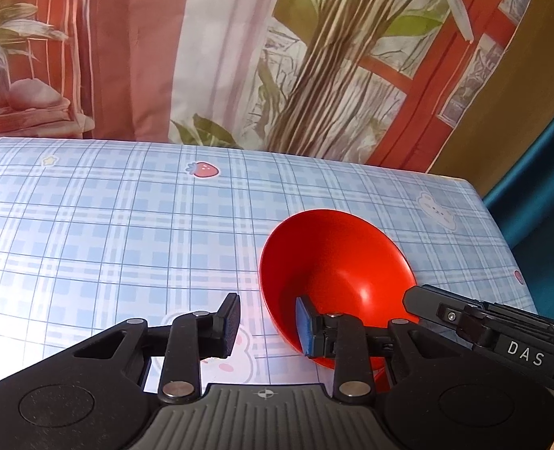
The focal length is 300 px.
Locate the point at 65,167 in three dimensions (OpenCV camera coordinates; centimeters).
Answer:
(-20.3, -5.7, 23.3)

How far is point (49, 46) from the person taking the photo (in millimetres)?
232

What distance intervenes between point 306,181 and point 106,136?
0.290m

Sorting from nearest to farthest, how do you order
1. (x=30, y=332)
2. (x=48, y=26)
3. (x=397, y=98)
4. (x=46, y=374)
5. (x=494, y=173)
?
(x=46, y=374) < (x=30, y=332) < (x=48, y=26) < (x=397, y=98) < (x=494, y=173)

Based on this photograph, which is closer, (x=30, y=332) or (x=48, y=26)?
(x=30, y=332)

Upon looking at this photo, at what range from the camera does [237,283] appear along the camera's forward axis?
8.61 inches

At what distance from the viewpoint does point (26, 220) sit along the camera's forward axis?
0.614ft

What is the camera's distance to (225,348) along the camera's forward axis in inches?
3.94

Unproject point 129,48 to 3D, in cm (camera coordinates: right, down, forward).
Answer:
(-16.8, -20.5, 27.2)

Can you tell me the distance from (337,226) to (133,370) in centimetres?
17.5

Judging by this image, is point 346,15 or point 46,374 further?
point 346,15

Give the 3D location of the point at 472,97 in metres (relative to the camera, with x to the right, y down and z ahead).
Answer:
(0.281, -0.182, 0.334)

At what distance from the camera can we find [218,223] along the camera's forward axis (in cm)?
24.6

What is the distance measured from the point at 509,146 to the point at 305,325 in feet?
1.933

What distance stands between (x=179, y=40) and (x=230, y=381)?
333 mm

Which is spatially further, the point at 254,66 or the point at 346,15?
the point at 254,66

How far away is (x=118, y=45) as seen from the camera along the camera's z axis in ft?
0.869

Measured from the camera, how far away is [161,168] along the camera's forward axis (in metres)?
0.267

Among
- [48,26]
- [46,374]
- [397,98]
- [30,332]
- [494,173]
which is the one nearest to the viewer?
[46,374]

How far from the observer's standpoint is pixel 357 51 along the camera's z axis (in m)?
0.298

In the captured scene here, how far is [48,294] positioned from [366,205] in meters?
0.307

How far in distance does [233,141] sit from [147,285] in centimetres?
26.2

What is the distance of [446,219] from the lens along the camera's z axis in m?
0.351
